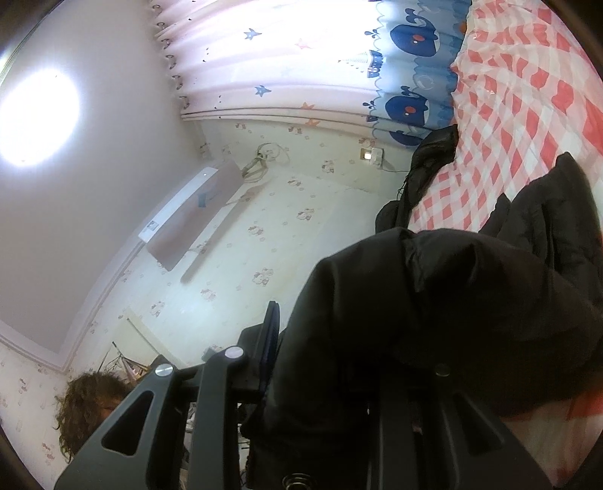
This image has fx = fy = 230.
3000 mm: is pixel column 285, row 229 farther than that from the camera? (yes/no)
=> No.
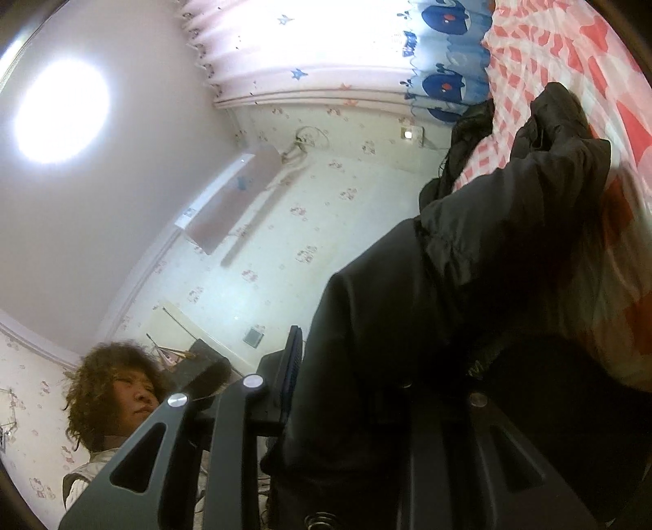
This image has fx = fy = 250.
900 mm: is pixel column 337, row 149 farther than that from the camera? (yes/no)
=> Yes.
